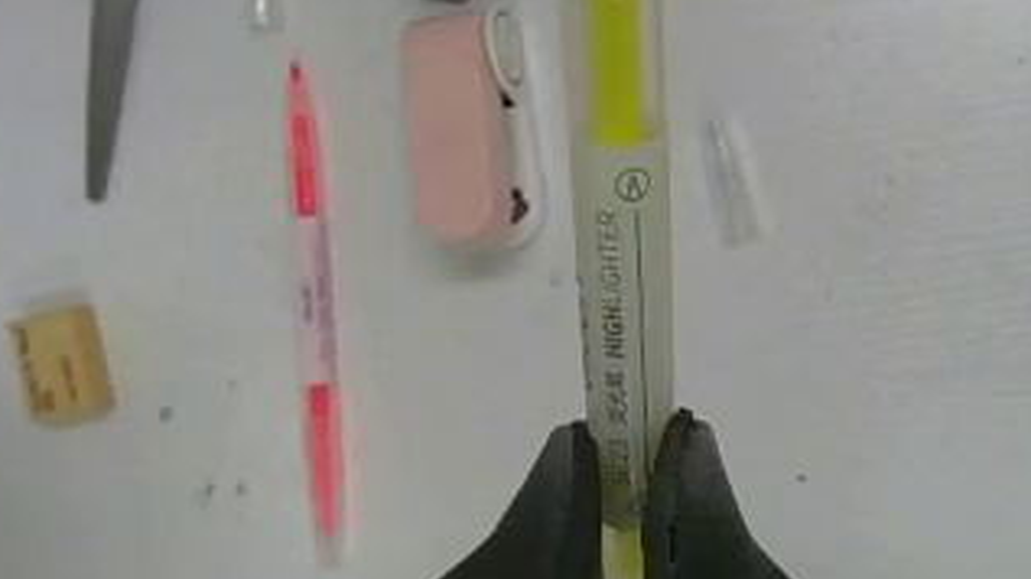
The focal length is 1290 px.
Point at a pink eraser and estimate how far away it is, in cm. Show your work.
Pixel: (460, 63)
Edges: (458, 13), (482, 249)
Size in pixels = √((482 − 458)² + (249 − 13)²) = 237 px
Real size ≈ 6.3 cm
Depth = focal length × real size / size in pixels = 1290 × 6.3 / 237 = 34.3 cm
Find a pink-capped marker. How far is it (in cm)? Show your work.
Pixel: (307, 170)
Edges: (298, 62), (332, 556)
Size in pixels = √((332 − 298)² + (556 − 62)²) = 495 px
Real size ≈ 14.5 cm
Depth = focal length × real size / size in pixels = 1290 × 14.5 / 495 = 37.8 cm
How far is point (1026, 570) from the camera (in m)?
0.346
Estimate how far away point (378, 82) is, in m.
0.370
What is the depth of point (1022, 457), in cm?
34.5
